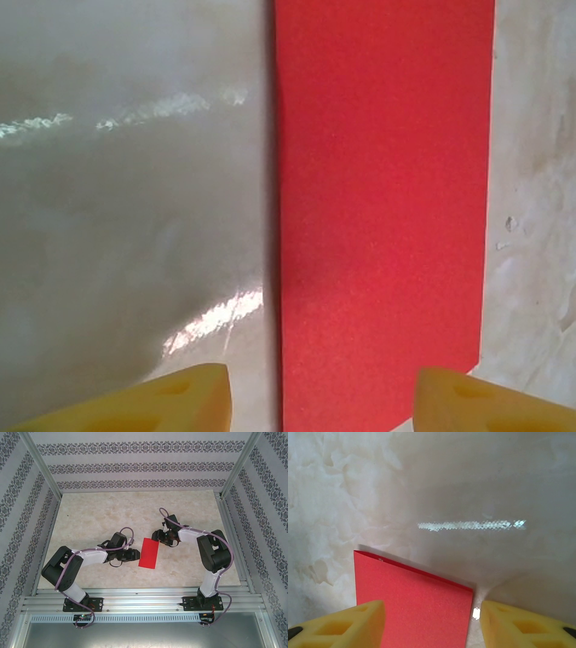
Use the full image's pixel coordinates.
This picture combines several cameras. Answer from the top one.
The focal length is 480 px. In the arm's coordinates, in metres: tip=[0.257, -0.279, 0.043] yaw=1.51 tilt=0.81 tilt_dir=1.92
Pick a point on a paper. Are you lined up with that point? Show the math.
Paper: at (382, 175)
Going straight down, the gripper lands at: (237, 341)
Gap right in the picture ~ 0.050 m
Gap up in the picture ~ 0.038 m
Picture right, in the arm's axes = (cos(yaw), sin(yaw)) = (cos(1.51), sin(1.51)) = (0.061, 0.998)
Picture up, in the arm's axes = (-sin(yaw), cos(yaw)) = (-0.998, 0.061)
Move = gap right * picture right + gap up * picture up = 0.050 * (0.061, 0.998) + 0.038 * (-0.998, 0.061) = (-0.035, 0.052) m
Target = tip + move = (0.257, -0.279) + (-0.035, 0.052) = (0.222, -0.227) m
Distance to move = sqrt((-0.035)**2 + 0.052**2) = 0.063 m
Lined up (within 0.02 m)? 0.063 >= 0.02, so no
